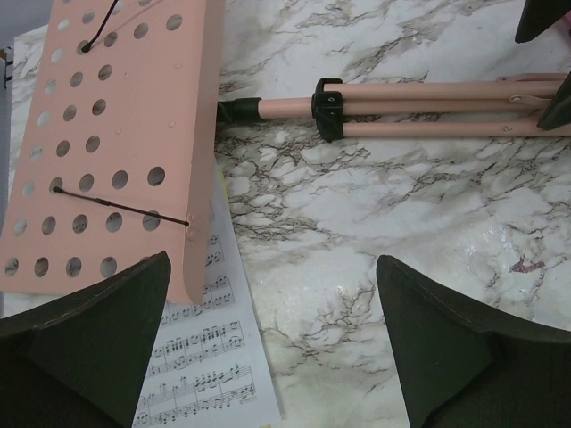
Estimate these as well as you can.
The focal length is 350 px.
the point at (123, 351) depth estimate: 107 mm
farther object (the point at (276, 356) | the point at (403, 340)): The point at (276, 356)
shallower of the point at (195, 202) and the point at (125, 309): The point at (125, 309)
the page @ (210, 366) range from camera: 321 mm
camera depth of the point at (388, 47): 380 mm
